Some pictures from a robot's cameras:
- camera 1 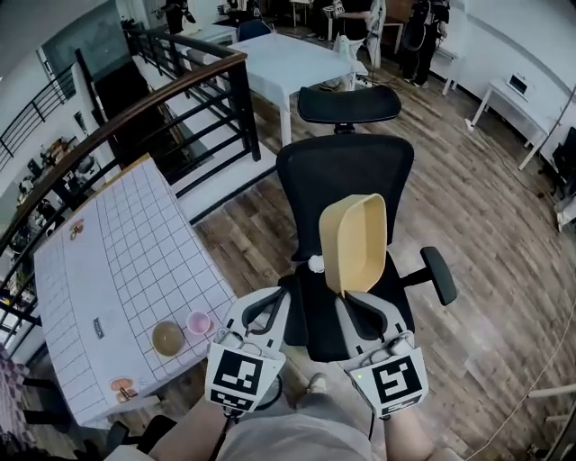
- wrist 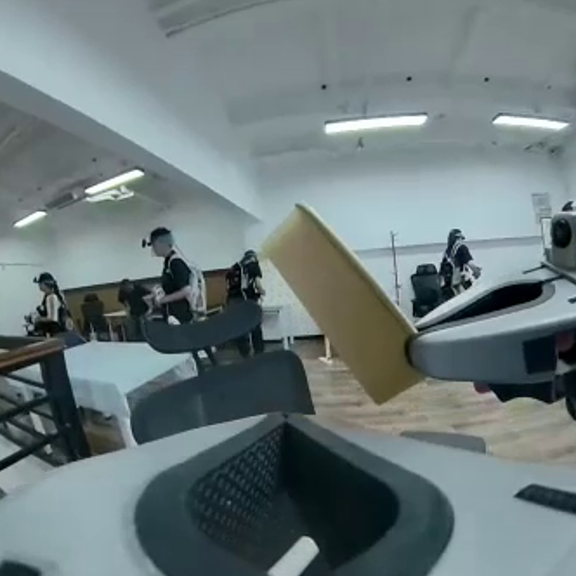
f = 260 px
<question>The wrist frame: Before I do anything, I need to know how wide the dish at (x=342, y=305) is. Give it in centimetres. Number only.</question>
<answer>4.6</answer>
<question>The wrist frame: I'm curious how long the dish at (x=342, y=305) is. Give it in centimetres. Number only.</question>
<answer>13.9</answer>
